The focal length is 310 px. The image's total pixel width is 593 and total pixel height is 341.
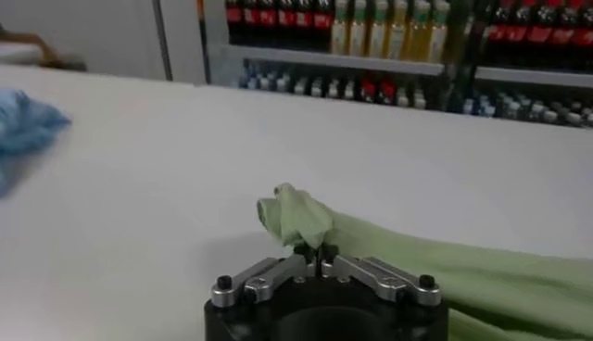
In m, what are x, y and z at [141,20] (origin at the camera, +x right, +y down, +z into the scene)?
(-0.976, -0.969, 1.903)

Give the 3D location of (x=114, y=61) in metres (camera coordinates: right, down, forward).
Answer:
(-1.259, -0.785, 2.093)

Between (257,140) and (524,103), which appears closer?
(257,140)

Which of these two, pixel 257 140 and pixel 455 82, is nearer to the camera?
pixel 257 140

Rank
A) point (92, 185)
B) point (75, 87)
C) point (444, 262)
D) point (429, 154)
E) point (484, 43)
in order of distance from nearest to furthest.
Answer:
point (444, 262)
point (92, 185)
point (429, 154)
point (75, 87)
point (484, 43)

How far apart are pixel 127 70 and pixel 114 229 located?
222.0 cm

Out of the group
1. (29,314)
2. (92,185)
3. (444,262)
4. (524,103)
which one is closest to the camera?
(29,314)

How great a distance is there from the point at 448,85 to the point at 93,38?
2203 millimetres

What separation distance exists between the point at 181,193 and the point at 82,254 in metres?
0.108

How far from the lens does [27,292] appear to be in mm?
237

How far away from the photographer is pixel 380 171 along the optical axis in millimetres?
392

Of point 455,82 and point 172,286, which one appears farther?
point 455,82

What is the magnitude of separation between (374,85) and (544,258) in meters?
1.142

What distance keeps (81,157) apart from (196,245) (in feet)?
0.788

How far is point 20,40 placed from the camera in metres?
2.073

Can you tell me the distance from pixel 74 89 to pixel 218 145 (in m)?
0.381

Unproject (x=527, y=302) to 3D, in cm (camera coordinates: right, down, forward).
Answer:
(18.0, 9.9, 23.6)

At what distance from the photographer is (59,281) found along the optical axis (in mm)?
245

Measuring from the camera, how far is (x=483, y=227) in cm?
31.3

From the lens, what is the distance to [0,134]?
35.3cm

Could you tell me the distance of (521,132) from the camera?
1.649 feet

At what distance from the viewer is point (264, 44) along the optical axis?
1.246 metres

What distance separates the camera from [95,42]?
2.034 meters
